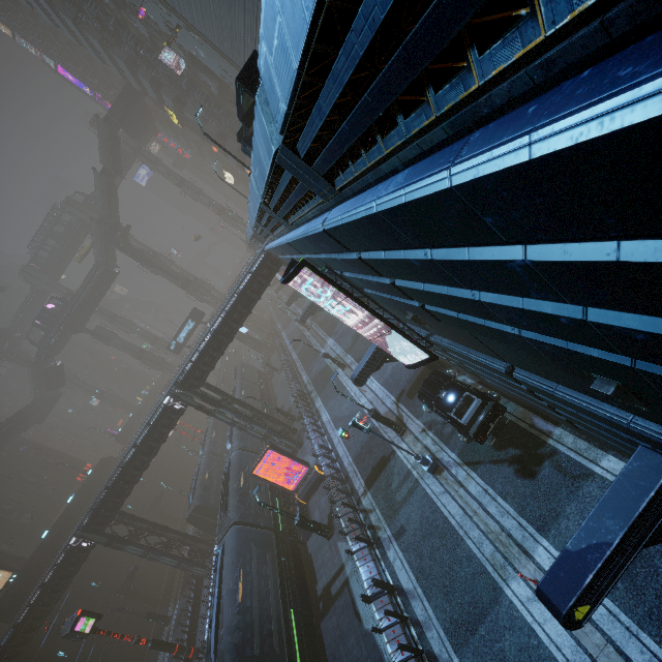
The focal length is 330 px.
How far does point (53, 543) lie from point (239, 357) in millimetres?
45667

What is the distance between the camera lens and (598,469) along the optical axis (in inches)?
428

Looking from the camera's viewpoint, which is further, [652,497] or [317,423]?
[317,423]

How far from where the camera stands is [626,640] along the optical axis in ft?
27.7

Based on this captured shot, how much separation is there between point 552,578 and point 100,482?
5805 cm

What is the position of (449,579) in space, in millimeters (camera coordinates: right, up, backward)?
(4593, -9647, -12836)

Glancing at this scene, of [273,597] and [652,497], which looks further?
[273,597]

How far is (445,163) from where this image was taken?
2.62 meters

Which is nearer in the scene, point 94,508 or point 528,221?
point 528,221

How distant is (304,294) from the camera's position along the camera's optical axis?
46094 millimetres

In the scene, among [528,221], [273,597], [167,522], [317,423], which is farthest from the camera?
[167,522]

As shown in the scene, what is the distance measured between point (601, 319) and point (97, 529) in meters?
34.5

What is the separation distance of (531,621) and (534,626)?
0.14m

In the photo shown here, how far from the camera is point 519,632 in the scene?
10258 mm

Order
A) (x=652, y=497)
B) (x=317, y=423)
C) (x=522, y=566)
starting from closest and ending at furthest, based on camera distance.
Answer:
(x=652, y=497)
(x=522, y=566)
(x=317, y=423)

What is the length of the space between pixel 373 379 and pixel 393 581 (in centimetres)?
1316

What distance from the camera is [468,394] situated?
49.2 feet

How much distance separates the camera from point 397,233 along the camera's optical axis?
414 centimetres

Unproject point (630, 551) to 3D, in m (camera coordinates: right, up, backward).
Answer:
(5.46, -4.02, -6.03)

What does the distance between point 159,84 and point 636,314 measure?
2138 inches

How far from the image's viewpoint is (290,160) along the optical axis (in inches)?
218

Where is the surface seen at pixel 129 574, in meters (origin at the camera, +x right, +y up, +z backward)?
(-21.48, -26.01, -35.34)

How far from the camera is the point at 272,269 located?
996 inches
